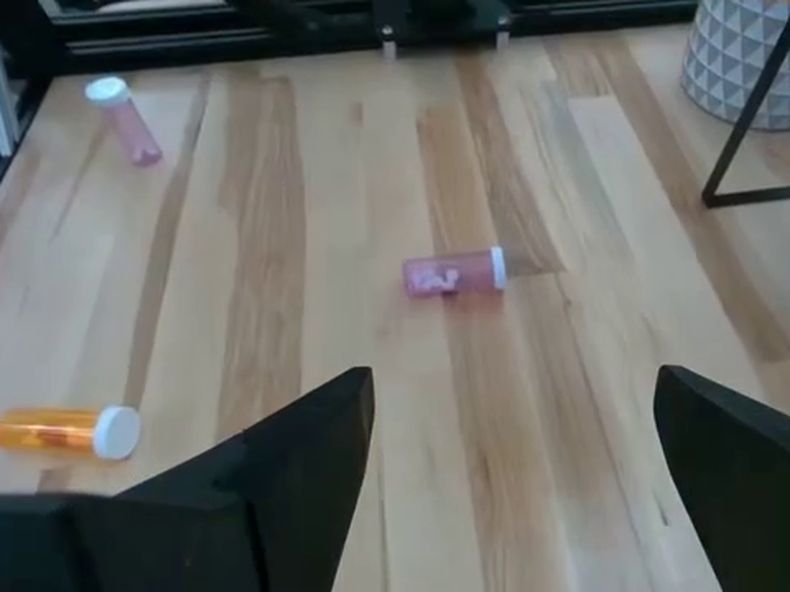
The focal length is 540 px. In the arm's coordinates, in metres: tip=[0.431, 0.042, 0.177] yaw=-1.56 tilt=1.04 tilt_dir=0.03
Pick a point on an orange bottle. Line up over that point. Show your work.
Orange bottle: pixel (94, 433)
Spot straight below the gripper: (507, 580)
Gap right in the image ≈ -0.207 m
Gap up in the image ≈ 0.062 m
Image right, in the arm's axes = (cos(yaw), sin(yaw)) = (cos(-1.56), sin(-1.56)) = (0.011, -1.000)
Image up, in the arm's axes = (-sin(yaw), cos(yaw)) = (1.000, 0.011)
Move = gap right × image right + gap up × image up = -0.207 × (0.011, -1.000) + 0.062 × (1.000, 0.011) = (0.060, 0.208) m
Goal = tip + move = (0.431, 0.042) + (0.060, 0.208) = (0.491, 0.250) m
Distance to move = √(0.060² + 0.208²) = 0.216 m
Lined up before moving (within 0.02 m)? 0.216 ≥ 0.02, so no
